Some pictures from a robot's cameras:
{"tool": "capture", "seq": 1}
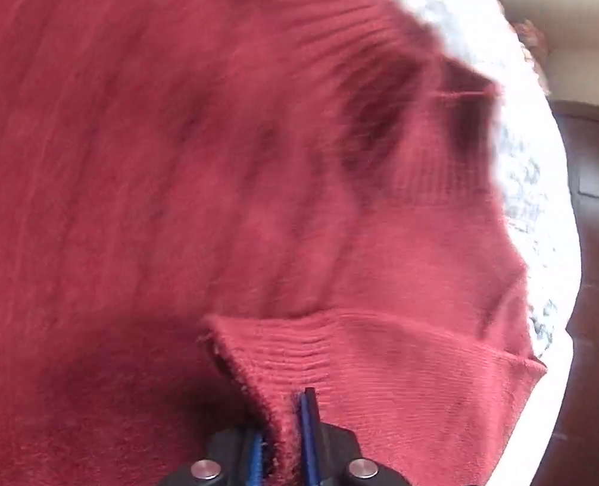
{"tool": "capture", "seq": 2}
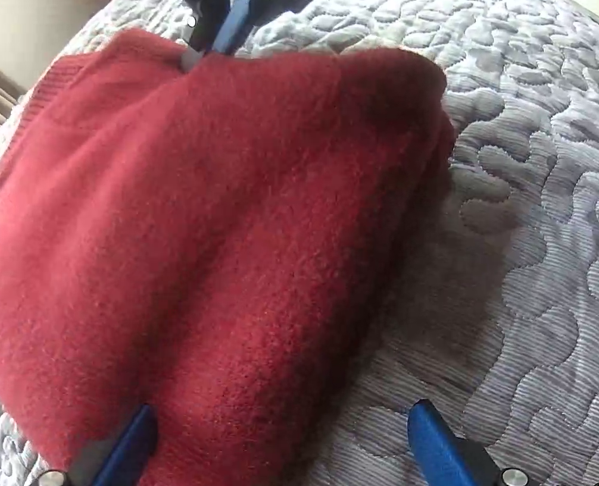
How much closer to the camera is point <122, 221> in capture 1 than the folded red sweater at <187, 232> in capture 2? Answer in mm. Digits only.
38
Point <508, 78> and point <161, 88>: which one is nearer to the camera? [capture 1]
point <161, 88>
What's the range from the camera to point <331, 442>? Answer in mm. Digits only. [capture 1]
85
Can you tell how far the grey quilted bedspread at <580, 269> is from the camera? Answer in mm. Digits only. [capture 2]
121
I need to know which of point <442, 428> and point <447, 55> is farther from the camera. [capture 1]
point <442, 428>
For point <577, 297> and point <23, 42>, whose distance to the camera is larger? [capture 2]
point <23, 42>
